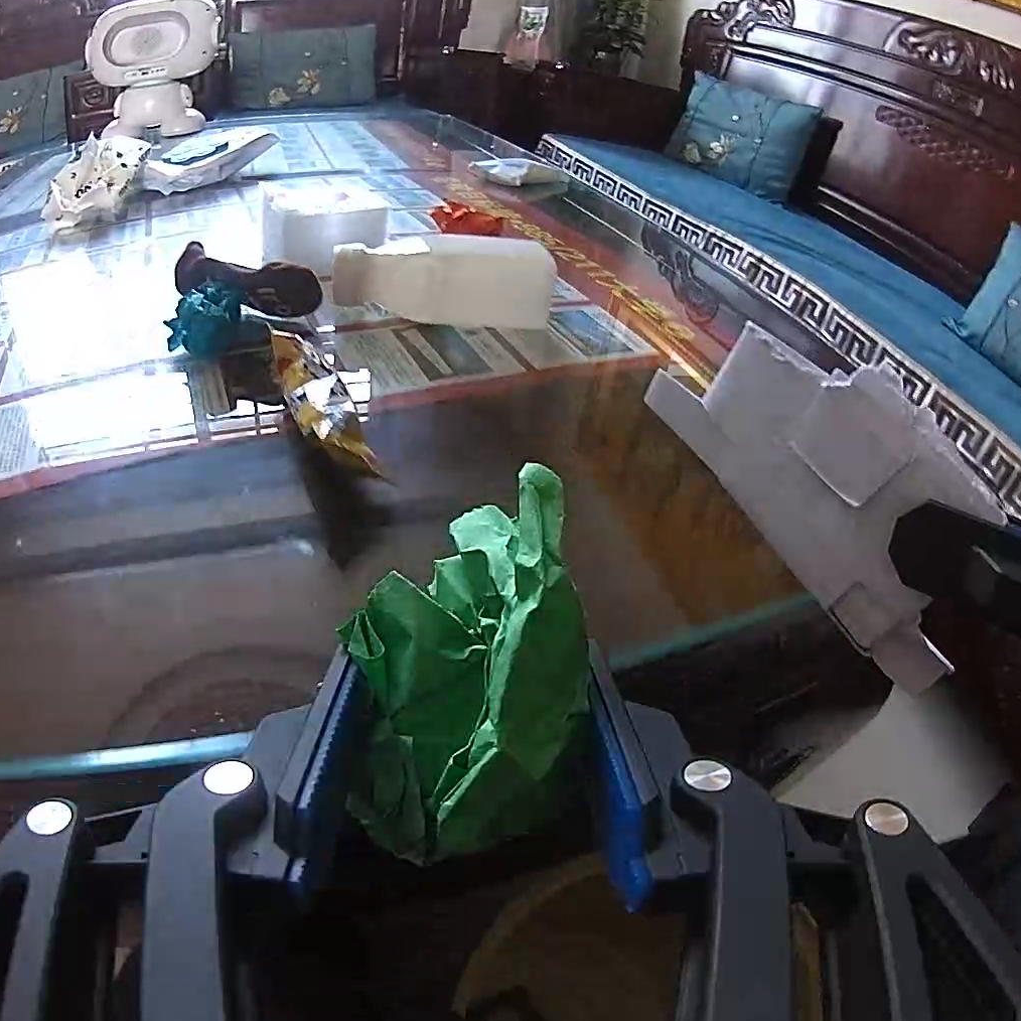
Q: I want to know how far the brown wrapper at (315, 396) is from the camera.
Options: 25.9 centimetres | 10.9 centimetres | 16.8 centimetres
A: 25.9 centimetres
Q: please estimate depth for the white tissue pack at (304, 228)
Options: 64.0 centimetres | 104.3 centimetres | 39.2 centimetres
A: 39.2 centimetres
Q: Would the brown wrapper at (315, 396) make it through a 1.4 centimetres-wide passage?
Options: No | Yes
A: No
